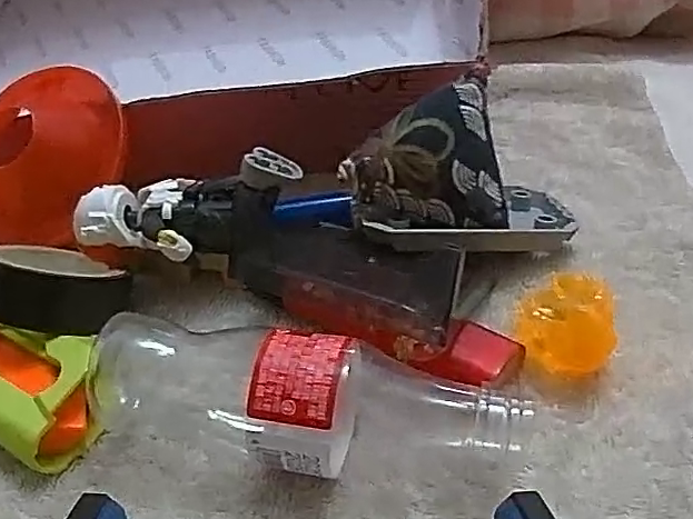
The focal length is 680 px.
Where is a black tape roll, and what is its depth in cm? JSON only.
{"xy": [52, 292], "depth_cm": 17.3}
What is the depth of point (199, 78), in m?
0.290
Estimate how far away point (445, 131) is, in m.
0.184
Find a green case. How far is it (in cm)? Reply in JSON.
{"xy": [2, 381], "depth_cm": 17.0}
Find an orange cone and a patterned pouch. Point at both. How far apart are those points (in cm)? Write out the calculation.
Orange cone: at (41, 159), depth ~ 20.3 cm
Patterned pouch: at (442, 170), depth ~ 18.4 cm
Difference in the image plane ~ 12.3 cm
Depth difference = 20.3 - 18.4 = 1.9 cm
Total distance = sqrt(difference in the image plane**2 + depth difference**2) = sqrt(12.3**2 + 1.9**2) = 12.4 cm
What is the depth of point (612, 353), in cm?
16.8
